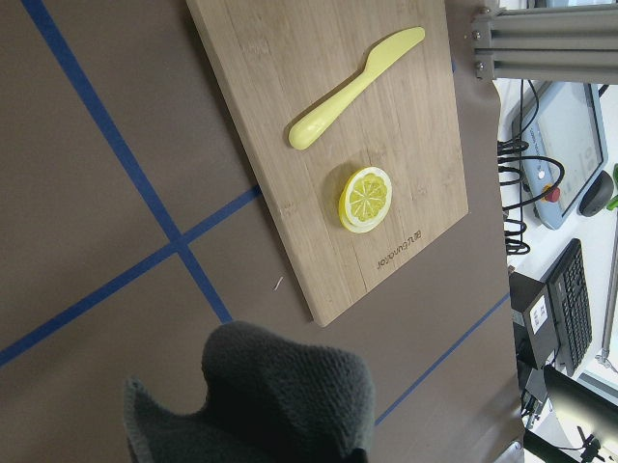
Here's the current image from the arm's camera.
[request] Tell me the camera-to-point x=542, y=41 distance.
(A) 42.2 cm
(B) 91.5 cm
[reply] (A) 42.2 cm
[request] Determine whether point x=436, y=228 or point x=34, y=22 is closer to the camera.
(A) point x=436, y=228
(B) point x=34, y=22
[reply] (B) point x=34, y=22
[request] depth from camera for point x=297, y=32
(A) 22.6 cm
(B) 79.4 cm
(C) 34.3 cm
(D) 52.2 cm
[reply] (C) 34.3 cm
